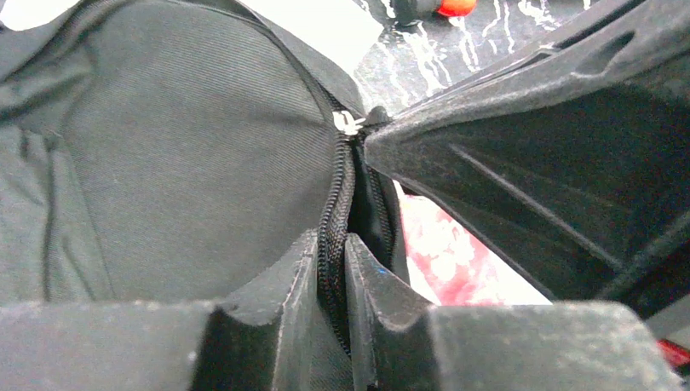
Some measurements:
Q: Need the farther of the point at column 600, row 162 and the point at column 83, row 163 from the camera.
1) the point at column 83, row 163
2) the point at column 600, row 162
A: 1
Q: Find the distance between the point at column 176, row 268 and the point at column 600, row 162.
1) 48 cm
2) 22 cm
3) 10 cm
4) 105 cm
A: 2
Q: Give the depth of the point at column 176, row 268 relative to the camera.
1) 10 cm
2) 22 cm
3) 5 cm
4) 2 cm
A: 2
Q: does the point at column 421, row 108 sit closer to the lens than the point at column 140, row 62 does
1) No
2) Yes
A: 2
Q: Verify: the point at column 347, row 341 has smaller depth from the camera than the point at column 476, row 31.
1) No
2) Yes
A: 2
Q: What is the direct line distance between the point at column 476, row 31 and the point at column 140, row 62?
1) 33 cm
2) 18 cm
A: 1
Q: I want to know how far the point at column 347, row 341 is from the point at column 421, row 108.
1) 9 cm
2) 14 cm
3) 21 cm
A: 1
